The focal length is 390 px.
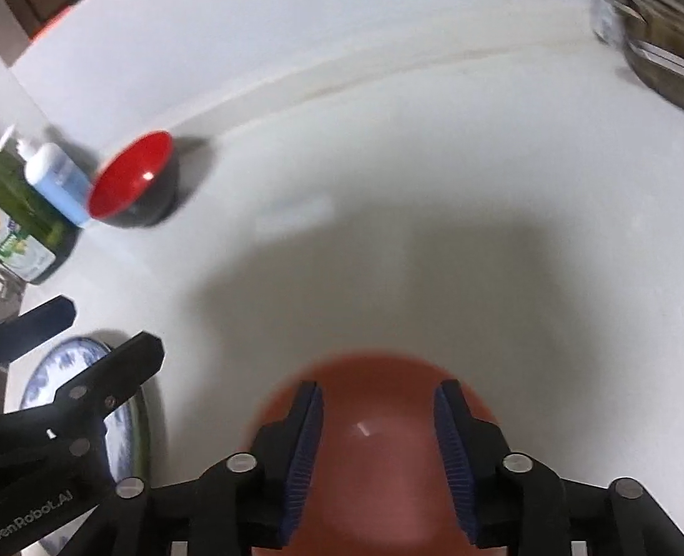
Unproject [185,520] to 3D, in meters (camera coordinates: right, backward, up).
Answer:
(-0.033, -0.062, -0.049)

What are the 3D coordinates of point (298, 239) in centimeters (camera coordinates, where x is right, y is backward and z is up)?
(-3.4, -30.2, 3.0)

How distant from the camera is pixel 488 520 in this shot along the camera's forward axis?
5.9 cm

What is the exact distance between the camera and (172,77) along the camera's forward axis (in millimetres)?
357

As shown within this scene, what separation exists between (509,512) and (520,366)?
16.2cm

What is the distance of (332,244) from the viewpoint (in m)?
0.291

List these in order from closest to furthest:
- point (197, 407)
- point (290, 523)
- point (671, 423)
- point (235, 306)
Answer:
1. point (290, 523)
2. point (671, 423)
3. point (197, 407)
4. point (235, 306)

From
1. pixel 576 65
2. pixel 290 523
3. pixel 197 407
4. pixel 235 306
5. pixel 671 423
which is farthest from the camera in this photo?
pixel 576 65

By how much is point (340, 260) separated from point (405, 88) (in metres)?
0.219

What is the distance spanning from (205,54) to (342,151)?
0.193 metres

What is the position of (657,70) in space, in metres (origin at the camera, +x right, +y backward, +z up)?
(0.324, -0.257, 0.225)

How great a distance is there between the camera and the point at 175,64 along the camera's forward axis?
0.345m

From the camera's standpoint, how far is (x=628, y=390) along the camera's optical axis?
175 millimetres

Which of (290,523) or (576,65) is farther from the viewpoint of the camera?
(576,65)

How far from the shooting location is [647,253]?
0.691 ft

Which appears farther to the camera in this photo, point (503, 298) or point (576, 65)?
point (576, 65)

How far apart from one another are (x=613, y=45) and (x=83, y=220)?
717 mm

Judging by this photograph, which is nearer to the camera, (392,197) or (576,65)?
(392,197)

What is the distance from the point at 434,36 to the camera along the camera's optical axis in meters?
0.355

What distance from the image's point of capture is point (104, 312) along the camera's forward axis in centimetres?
33.5

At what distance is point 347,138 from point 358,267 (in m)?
0.147

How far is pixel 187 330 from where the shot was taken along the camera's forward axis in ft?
0.953
